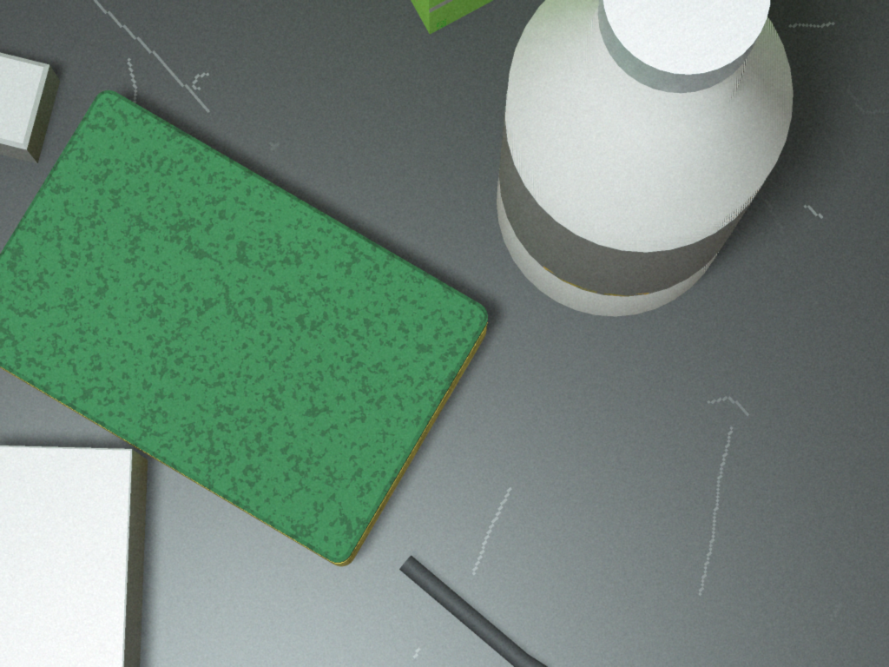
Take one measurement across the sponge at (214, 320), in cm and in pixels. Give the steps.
Actual size: about 11.3 cm
Edge pixels: (26, 210), (421, 442)
Apparent size = sqrt((421 - 26)^2 + (442 - 210)^2) = 458 px
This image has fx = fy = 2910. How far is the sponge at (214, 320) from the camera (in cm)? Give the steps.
Depth = focal length * actual size / apparent size = 2910 * 11.3 / 458 = 71.8 cm
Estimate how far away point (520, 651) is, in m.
0.731
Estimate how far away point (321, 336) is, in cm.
71.3
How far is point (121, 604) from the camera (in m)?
0.699
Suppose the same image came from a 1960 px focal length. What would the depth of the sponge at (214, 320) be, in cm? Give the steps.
Depth = focal length * actual size / apparent size = 1960 * 11.3 / 458 = 48.4 cm
